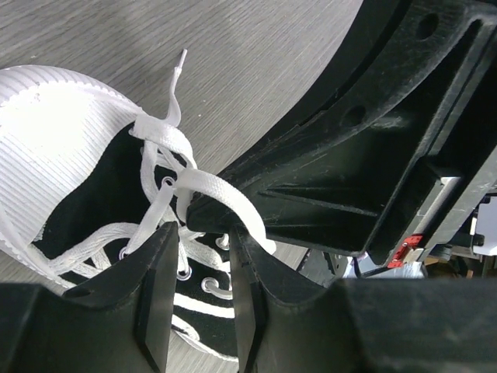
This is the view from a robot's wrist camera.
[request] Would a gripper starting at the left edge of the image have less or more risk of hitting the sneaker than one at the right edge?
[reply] More.
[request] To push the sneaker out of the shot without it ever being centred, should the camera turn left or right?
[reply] Right.
